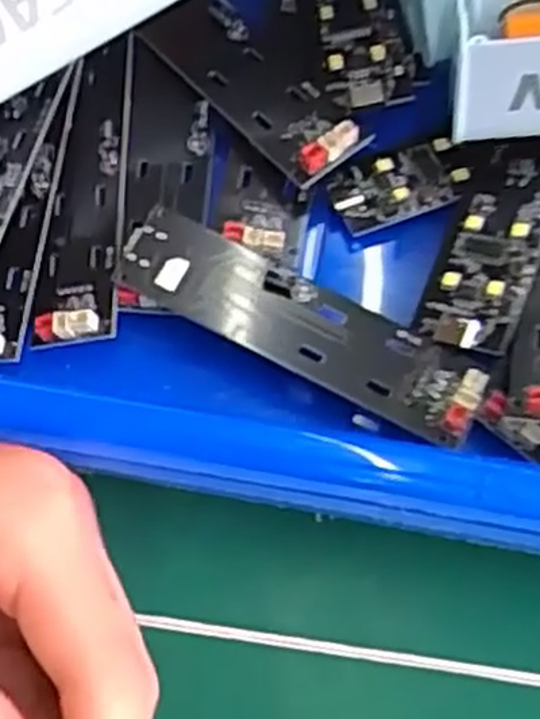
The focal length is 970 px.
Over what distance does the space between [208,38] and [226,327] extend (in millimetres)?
93

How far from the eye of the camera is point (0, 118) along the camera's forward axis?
25.6 centimetres

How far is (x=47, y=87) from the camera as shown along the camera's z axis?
0.257m

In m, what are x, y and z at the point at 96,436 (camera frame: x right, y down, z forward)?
(-0.039, 0.017, 0.214)

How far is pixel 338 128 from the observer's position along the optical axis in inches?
9.83

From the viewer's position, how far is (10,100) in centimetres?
25.3

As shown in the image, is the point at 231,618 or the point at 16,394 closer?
the point at 16,394

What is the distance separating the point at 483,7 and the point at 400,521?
12.2 centimetres

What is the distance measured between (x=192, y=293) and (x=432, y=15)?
90mm

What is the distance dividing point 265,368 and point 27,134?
8.8 centimetres

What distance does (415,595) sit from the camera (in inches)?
10.31

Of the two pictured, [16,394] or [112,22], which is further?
[112,22]

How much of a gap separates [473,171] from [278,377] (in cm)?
7.6

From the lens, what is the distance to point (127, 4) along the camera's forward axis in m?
0.240

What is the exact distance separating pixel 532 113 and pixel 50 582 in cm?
15.3

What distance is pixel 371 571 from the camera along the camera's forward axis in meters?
0.265

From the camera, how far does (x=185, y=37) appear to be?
28.1cm

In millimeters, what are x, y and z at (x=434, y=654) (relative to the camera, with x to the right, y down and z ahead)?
(43, 78, 255)

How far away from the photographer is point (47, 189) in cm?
25.2

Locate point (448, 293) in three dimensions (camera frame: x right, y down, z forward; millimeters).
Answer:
(43, -16, 246)
